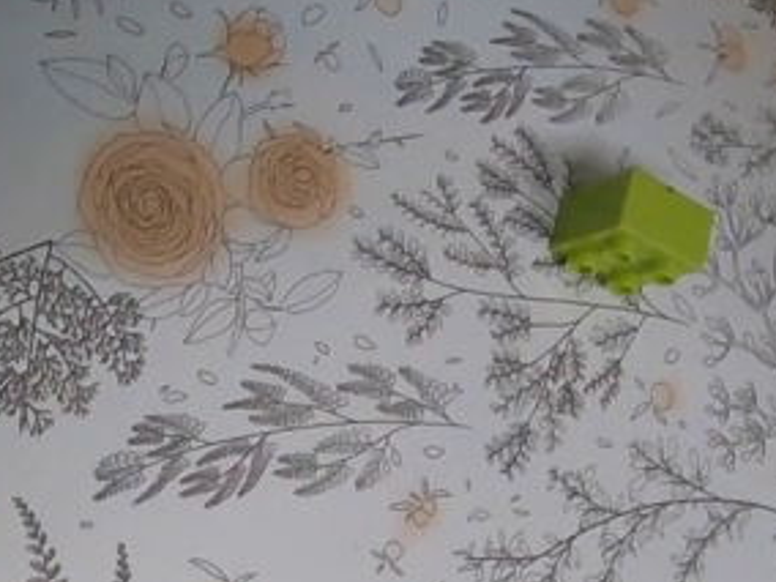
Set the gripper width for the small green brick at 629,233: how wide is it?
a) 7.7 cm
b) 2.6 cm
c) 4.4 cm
c
